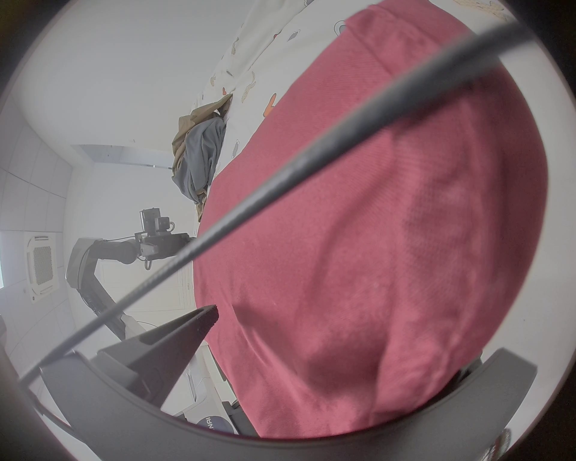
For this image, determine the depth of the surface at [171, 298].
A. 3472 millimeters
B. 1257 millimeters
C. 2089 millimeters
C
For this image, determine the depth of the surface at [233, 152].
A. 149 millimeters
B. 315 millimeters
B
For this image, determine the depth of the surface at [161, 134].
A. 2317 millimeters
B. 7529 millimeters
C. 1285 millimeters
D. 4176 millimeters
C
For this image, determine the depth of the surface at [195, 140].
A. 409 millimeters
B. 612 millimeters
A
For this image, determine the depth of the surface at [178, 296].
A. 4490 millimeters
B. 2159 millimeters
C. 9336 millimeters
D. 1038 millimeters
B
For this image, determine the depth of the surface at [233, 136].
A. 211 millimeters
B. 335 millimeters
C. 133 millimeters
B
